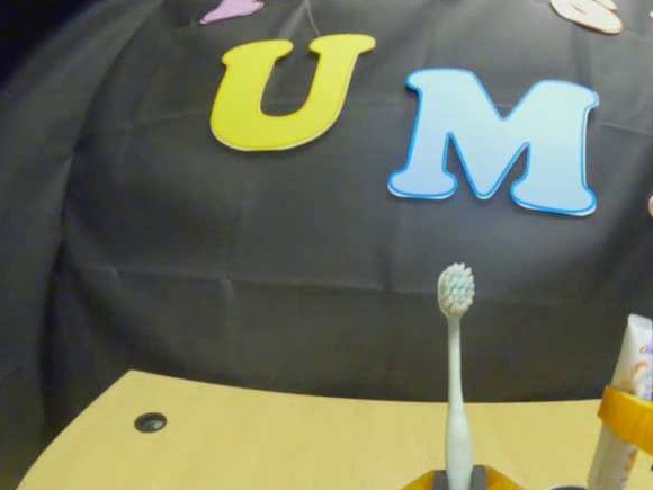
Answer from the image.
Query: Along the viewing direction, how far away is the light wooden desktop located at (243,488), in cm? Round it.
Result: About 36 centimetres.
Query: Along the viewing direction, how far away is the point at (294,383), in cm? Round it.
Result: About 75 centimetres.
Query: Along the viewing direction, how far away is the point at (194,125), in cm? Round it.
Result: About 78 centimetres.
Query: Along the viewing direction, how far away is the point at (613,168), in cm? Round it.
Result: About 57 centimetres.
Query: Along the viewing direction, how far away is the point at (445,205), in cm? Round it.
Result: About 67 centimetres.
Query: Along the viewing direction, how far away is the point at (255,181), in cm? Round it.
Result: About 75 centimetres.
